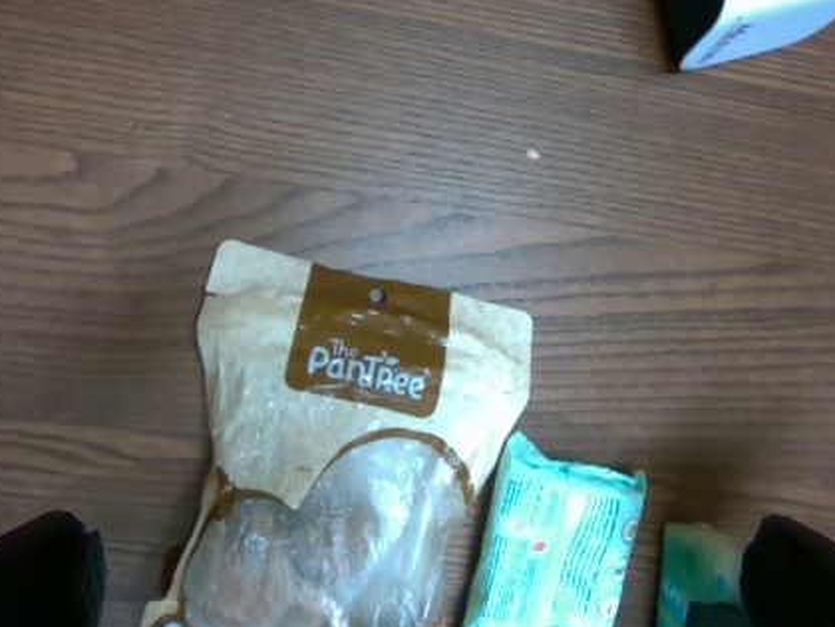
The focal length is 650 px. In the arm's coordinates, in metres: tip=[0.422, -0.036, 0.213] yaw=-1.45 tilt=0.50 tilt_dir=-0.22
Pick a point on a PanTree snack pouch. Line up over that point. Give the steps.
PanTree snack pouch: pixel (370, 371)
Where the gripper would land: (319, 406)
Offset right in the image: about 0.023 m
Offset up in the image: about 0.014 m
Image right, in the arm's axes = (cos(yaw), sin(yaw)) = (cos(-1.45), sin(-1.45)) = (0.121, -0.993)
Image up, in the arm's axes = (-sin(yaw), cos(yaw)) = (0.993, 0.121)
Move = offset right * image right + offset up * image up = 0.023 * (0.121, -0.993) + 0.014 * (0.993, 0.121) = (0.017, -0.021) m
Goal = tip + move = (0.422, -0.036) + (0.017, -0.021) = (0.439, -0.057) m
Length of the move = sqrt(0.017^2 + (-0.021)^2) = 0.027 m
Already lined up (within 0.02 m)? 0.027 >= 0.02, so no
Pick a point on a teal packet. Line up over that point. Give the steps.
Teal packet: pixel (547, 584)
Where the gripper would land: (319, 406)
Offset right in the image: about 0.110 m
Offset up in the image: about -0.087 m
Image right, in the arm's axes = (cos(yaw), sin(yaw)) = (cos(-1.45), sin(-1.45)) = (0.121, -0.993)
Image up, in the arm's axes = (-sin(yaw), cos(yaw)) = (0.993, 0.121)
Move = offset right * image right + offset up * image up = 0.110 * (0.121, -0.993) + (-0.087) * (0.993, 0.121) = (-0.073, -0.120) m
Goal = tip + move = (0.422, -0.036) + (-0.073, -0.120) = (0.349, -0.156) m
Length of the move = sqrt((-0.073)^2 + (-0.120)^2) = 0.140 m
Already lined up (within 0.02 m)? 0.140 >= 0.02, so no
